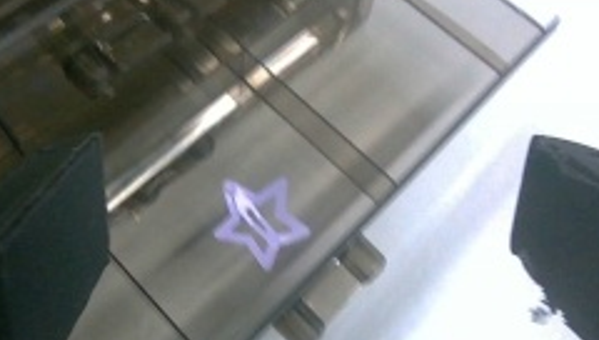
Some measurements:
Please report the distance between the lens and the purple star-shaped clip at (258, 221). [centimeters]
Answer:
20.4
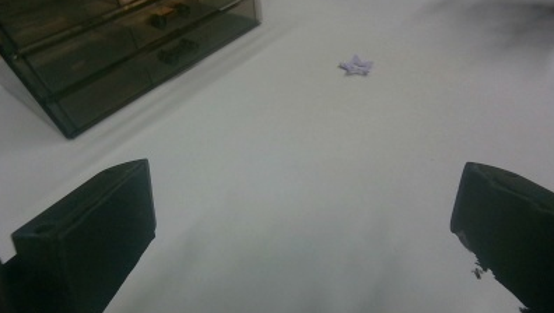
Please report the distance between the lens and the star at (356, 64). [centimeters]
Answer:
28.4
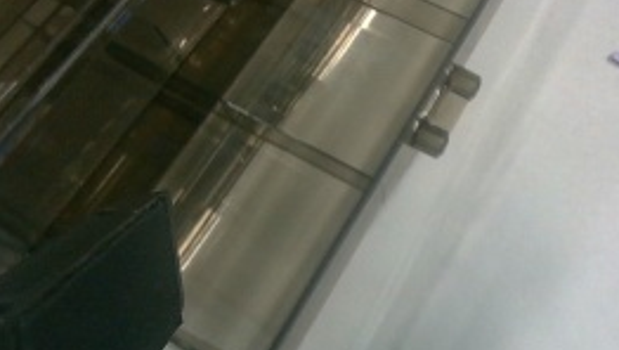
Please report the distance between the lens and the surface at (315, 282). [centimeters]
Answer:
21.0
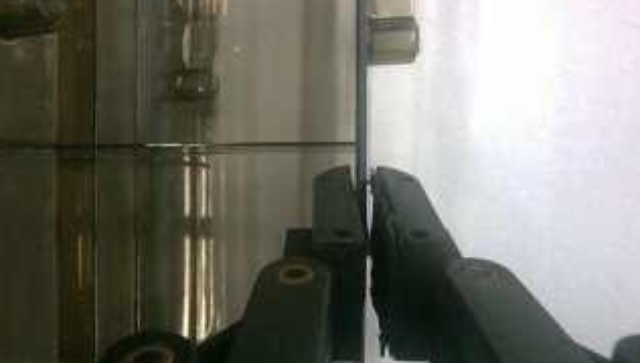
Please report the distance between the lens and the small clasp at (391, 9). [centimeters]
Answer:
11.1
